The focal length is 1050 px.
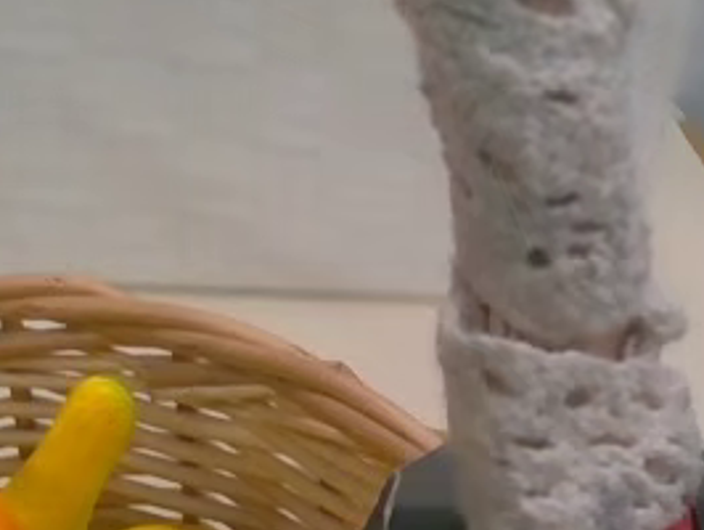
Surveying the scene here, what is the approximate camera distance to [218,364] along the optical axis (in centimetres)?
20.2

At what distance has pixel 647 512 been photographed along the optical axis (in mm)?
61

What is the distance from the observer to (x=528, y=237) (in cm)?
6.1

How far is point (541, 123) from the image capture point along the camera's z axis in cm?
6.1

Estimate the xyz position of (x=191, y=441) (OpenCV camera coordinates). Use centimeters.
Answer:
(-3.1, 3.5, 21.0)

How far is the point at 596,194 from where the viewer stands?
61 millimetres

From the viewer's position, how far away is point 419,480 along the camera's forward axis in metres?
0.071

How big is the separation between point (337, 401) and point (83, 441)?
0.045 m

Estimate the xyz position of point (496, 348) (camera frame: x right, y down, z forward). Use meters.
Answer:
(0.009, 0.005, 0.061)

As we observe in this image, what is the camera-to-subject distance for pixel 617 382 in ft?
0.200

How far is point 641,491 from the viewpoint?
6.1 cm

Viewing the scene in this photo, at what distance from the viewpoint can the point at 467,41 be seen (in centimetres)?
6.2

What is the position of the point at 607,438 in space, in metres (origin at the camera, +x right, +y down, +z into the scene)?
(0.015, 0.010, 0.061)
